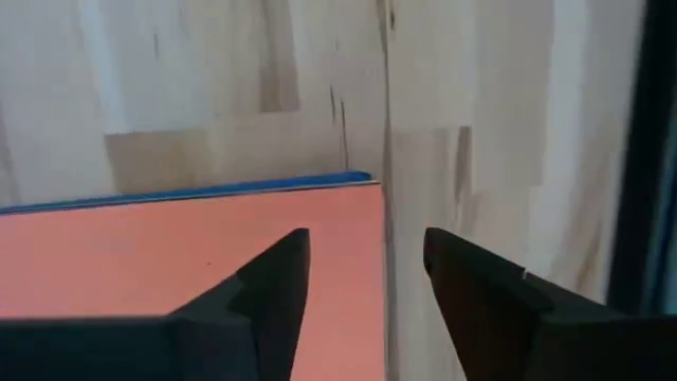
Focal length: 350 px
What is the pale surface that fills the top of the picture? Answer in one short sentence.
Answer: It is a light wooden surface made of joined strips.
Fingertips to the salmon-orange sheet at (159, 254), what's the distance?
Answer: 4.3 inches
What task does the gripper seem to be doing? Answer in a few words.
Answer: Reaching toward a flat item's edge
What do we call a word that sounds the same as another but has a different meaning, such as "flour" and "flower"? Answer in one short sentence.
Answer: Such a word is called a homophone.
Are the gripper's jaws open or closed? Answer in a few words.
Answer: Open
